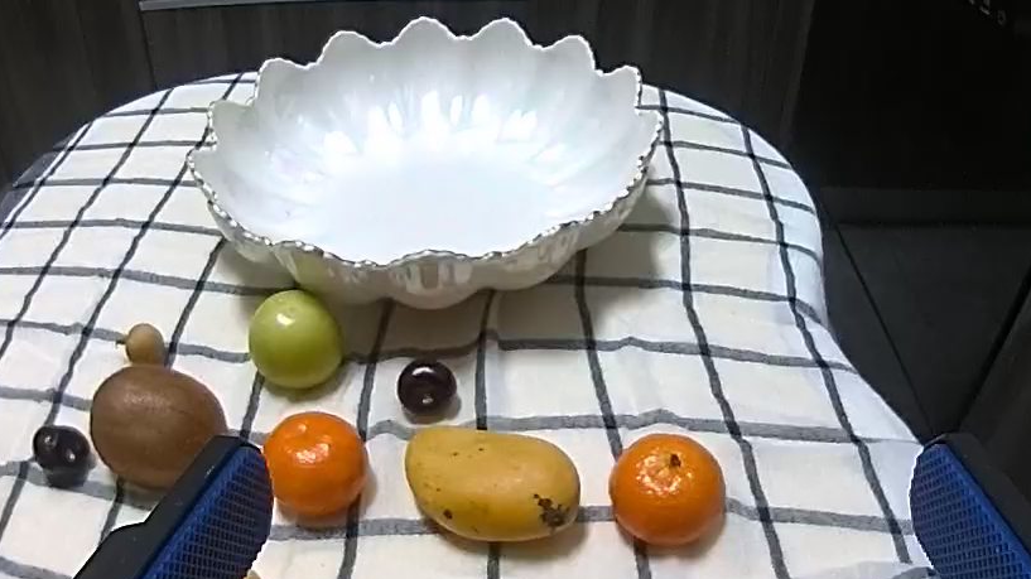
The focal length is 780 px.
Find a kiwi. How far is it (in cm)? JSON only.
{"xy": [158, 425], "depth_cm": 28.3}
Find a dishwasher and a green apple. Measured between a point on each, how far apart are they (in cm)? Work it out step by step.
Dishwasher: pixel (957, 25), depth ~ 64.8 cm
Green apple: pixel (294, 339), depth ~ 34.7 cm
Offset across the image ~ 53.1 cm
Depth offset = 64.8 - 34.7 = 30.1 cm
Straight-line distance = sqrt(offset across the image**2 + depth offset**2) = sqrt(53.1**2 + 30.1**2) = 61.0 cm
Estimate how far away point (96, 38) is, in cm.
101.0
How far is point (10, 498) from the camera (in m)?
0.277
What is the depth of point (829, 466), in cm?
33.9
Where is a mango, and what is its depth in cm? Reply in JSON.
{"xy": [492, 483], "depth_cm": 28.8}
